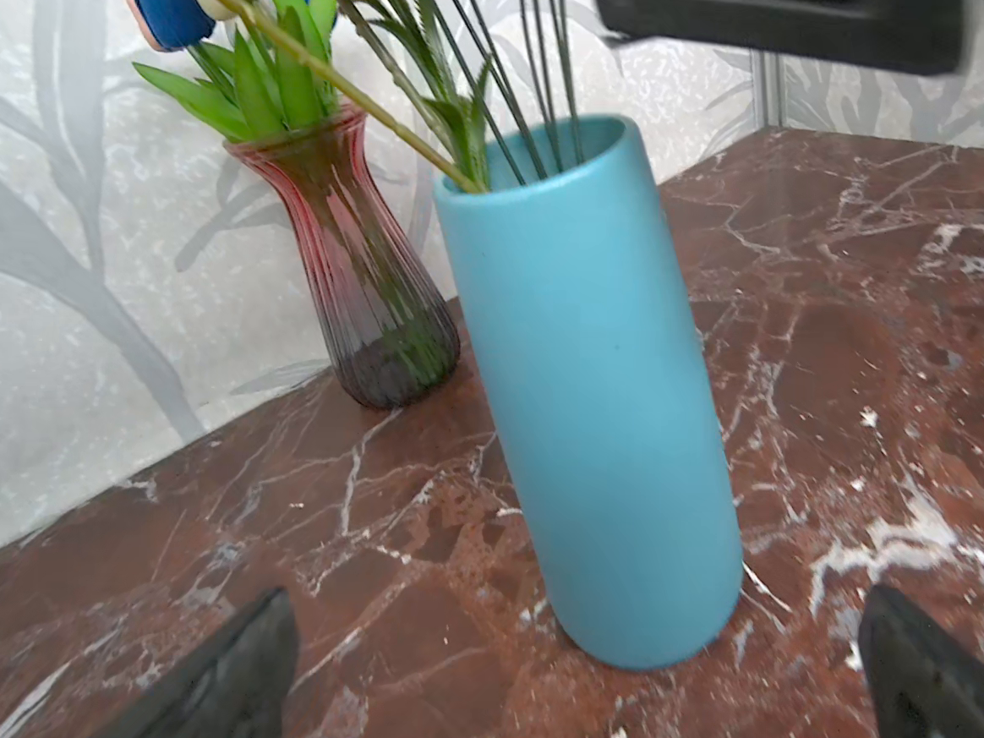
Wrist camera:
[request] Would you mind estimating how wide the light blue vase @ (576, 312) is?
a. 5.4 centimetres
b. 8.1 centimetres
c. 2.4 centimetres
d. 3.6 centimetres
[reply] b
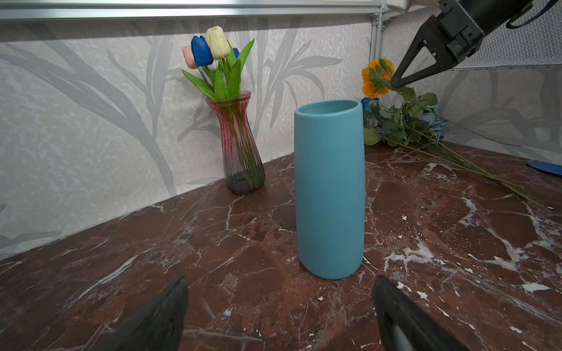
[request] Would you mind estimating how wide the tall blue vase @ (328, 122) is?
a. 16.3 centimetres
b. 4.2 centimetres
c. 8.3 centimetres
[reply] c
